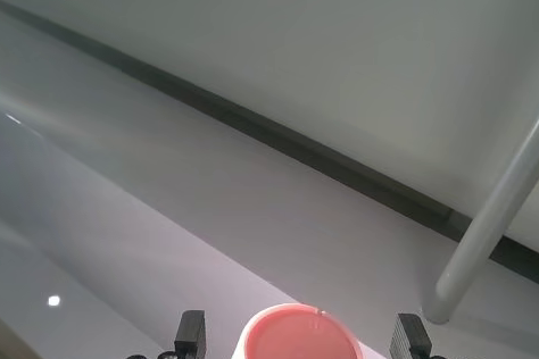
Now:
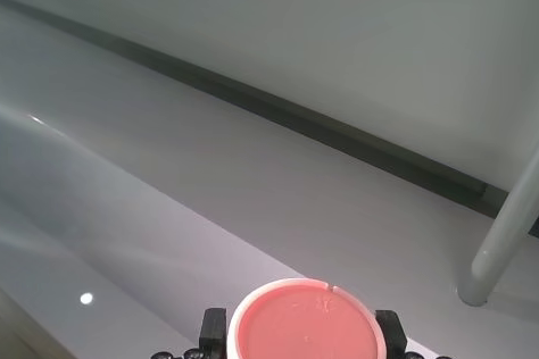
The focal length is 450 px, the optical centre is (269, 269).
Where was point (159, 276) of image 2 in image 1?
[134, 282]
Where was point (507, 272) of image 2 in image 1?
[468, 293]
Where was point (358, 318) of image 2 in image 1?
[342, 338]
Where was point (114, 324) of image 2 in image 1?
[85, 328]
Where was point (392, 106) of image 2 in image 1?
[368, 131]
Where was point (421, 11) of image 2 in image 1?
[398, 48]
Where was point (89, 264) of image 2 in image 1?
[61, 266]
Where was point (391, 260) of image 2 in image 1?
[362, 277]
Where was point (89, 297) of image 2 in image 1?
[57, 299]
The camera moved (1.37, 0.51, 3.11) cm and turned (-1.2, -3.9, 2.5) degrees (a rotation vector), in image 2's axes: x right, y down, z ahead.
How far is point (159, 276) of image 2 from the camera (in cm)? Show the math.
Same point in image 1: (134, 282)
Lens distortion: small
Without the rotation = (134, 282) rotated by (1.2, 3.9, -2.5) degrees = (167, 278)
Disparity in x = 167 - 159 = 8 px, too small to triangulate
Depth ≈ 115.2 cm
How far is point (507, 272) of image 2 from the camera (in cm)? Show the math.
Same point in image 1: (468, 293)
Lens distortion: small
Without the rotation = (468, 293) rotated by (1.2, 3.9, -2.5) degrees = (506, 275)
Disparity in y = 275 - 272 = 3 px, too small to triangulate
Depth ≈ 78.6 cm
